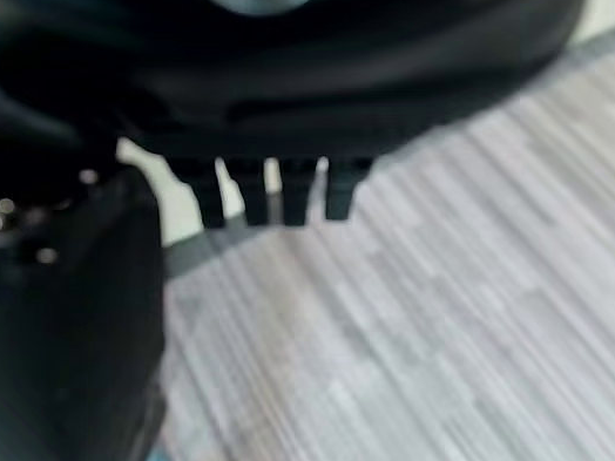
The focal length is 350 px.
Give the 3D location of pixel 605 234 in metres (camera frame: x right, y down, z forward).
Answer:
(0.546, 0.007, 0.673)

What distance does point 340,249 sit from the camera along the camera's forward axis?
652 millimetres

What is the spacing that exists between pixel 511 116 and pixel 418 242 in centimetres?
36.9

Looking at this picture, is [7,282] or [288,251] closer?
[7,282]

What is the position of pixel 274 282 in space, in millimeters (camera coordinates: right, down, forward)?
(-60, 92, 625)

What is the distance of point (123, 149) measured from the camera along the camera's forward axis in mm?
368

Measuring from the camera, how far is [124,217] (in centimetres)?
8.6

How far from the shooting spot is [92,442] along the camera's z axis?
0.10m

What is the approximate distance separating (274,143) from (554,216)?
2.525 feet

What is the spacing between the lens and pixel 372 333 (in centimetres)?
59.4

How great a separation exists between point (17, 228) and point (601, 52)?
45.68 inches

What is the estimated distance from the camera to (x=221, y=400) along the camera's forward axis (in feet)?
1.80

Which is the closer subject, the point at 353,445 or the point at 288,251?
the point at 353,445

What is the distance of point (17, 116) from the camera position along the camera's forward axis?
2.62 inches

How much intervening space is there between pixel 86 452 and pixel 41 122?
0.09 m

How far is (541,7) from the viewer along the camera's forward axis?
2.19 inches

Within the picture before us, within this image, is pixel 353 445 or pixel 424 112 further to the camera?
pixel 353 445

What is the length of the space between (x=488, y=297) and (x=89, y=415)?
25.47 inches

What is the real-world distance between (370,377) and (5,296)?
56.8 centimetres

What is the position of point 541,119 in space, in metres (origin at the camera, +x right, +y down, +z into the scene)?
(0.495, -0.236, 0.774)

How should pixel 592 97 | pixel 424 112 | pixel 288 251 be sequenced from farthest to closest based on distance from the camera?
pixel 592 97 > pixel 288 251 > pixel 424 112

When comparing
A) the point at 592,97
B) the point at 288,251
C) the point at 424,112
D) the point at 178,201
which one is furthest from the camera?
the point at 592,97

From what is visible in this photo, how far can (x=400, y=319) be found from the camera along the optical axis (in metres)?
0.60
